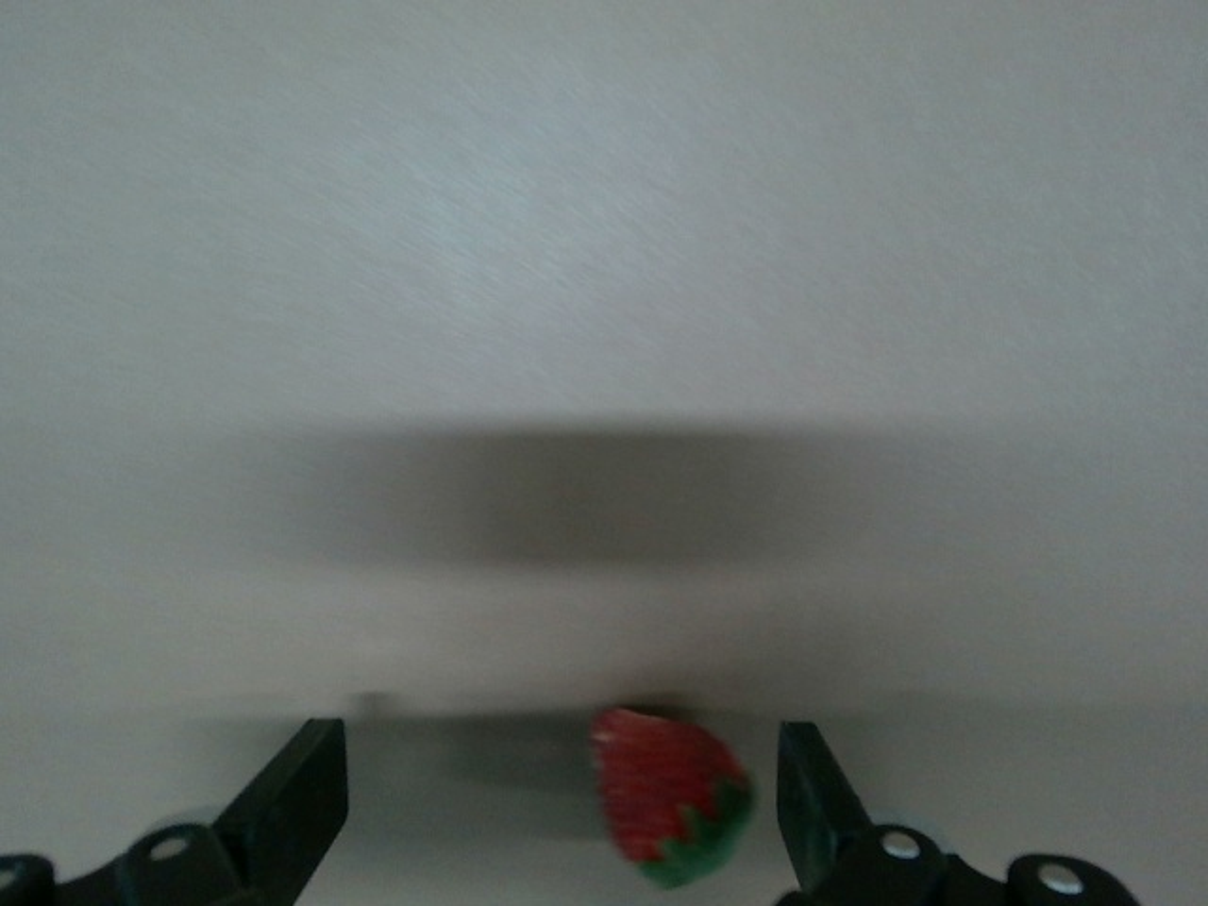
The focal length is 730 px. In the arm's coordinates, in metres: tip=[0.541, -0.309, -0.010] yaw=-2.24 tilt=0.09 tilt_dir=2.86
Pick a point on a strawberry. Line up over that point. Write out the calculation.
Strawberry: pixel (672, 784)
Going straight down, the gripper lands at: (564, 737)
Gap right in the image ≈ 0.022 m
Gap up in the image ≈ 0.003 m
Image right, in the arm's axes = (cos(yaw), sin(yaw)) = (cos(-2.24), sin(-2.24)) = (-0.620, -0.784)
Image up, in the arm's axes = (-sin(yaw), cos(yaw)) = (0.784, -0.620)
Move = gap right × image right + gap up × image up = 0.022 × (-0.620, -0.784) + 0.003 × (0.784, -0.620) = (-0.011, -0.019) m
Target = tip + move = (0.541, -0.309) + (-0.011, -0.019) = (0.530, -0.328) m
Length of the move = √((-0.011)² + (-0.019)²) = 0.022 m
Lined up already (within 0.02 m)? 0.022 ≥ 0.02, so no
